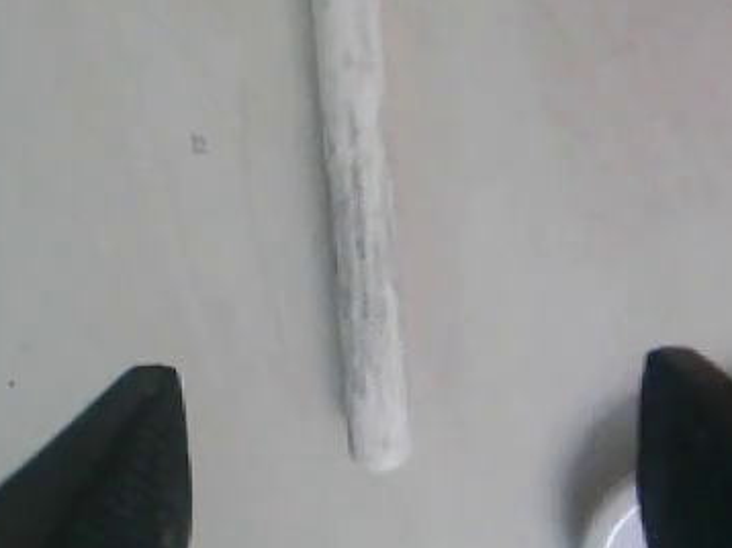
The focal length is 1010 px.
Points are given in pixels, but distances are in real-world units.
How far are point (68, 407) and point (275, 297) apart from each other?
5.5cm

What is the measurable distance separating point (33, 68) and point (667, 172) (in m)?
0.135

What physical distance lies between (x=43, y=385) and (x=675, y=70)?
0.155m

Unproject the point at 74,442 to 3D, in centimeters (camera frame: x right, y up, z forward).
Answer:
(-2.8, -1.6, 10.0)

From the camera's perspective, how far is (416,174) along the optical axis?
0.214 meters

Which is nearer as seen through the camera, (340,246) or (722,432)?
(722,432)

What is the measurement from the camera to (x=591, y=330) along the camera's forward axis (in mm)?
226

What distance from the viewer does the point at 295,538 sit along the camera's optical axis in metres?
0.249

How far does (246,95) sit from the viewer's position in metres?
0.209

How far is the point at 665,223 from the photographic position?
21.6 cm

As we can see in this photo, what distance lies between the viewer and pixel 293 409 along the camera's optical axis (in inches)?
9.31

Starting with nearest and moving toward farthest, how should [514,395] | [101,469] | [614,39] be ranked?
[101,469]
[614,39]
[514,395]

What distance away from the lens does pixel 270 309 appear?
22.7 centimetres

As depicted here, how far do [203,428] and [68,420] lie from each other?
31 mm

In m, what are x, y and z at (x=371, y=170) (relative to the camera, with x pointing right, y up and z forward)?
(0.001, 0.022, 0.214)

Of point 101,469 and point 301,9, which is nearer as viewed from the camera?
point 101,469

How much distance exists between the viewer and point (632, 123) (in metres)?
0.208

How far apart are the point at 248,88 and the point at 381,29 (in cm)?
3.1

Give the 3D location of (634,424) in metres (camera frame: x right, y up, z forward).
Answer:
(0.061, -0.034, 0.234)

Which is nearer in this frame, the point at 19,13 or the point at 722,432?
the point at 722,432

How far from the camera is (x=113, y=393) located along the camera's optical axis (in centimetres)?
11.1

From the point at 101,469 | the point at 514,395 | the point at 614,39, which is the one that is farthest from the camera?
the point at 514,395
